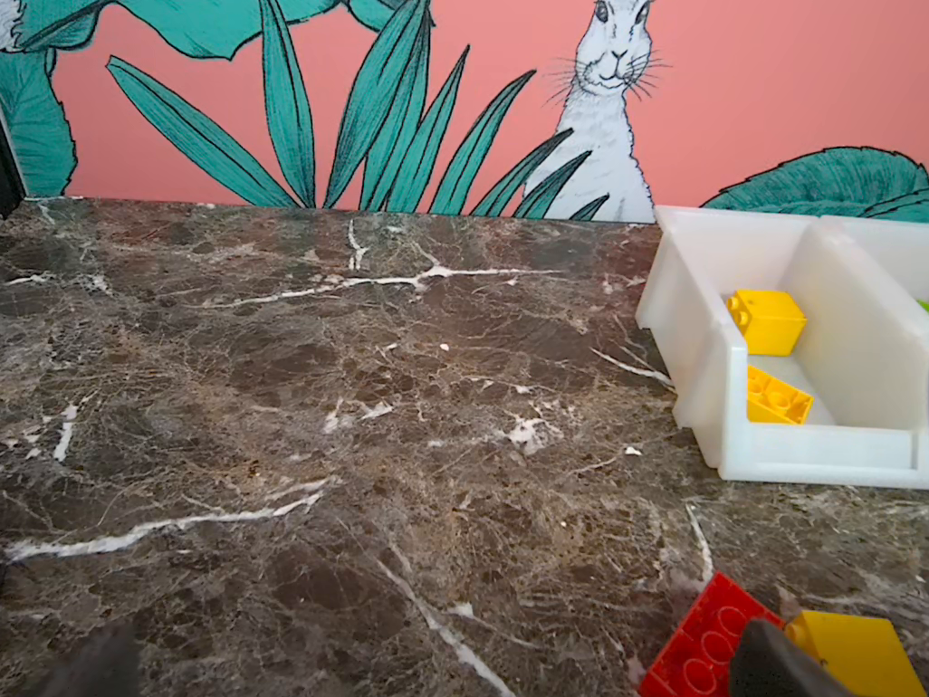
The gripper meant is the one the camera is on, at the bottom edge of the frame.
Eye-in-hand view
Relative to the gripper, how far over to the left or right is the yellow square brick at [853, 644]? Roughly is fine.
Answer: Right: 18 cm
What's the remaining forward stroke to the yellow square brick at [853, 644]? Roughly is fine.
Answer: Around 10 cm
